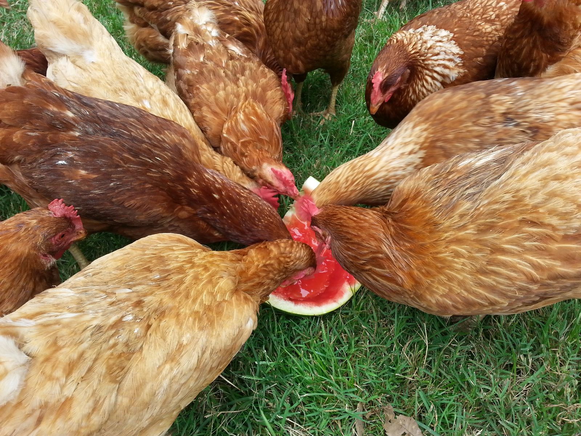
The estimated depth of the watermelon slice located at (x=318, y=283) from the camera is 31.3 inches.
